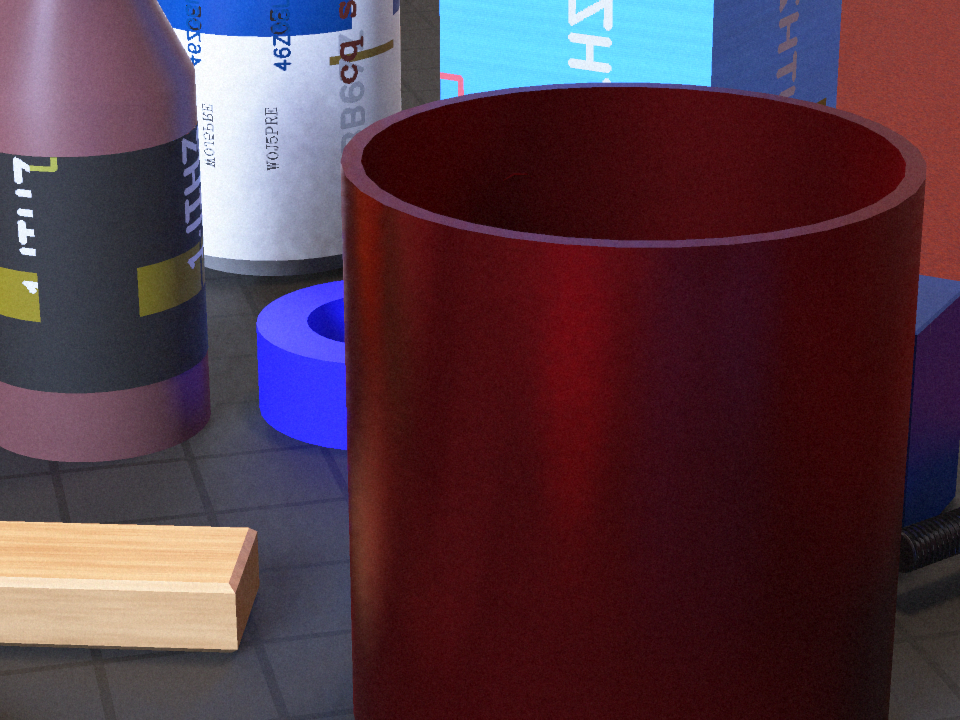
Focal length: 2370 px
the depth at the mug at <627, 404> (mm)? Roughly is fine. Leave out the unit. 321
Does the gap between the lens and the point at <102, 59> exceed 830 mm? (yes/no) no
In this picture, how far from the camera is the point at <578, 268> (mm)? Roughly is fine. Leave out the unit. 315
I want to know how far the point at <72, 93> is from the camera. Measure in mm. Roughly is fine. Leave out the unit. 451
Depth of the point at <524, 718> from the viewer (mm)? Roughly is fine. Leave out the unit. 342
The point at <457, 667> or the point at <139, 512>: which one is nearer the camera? point at <457, 667>
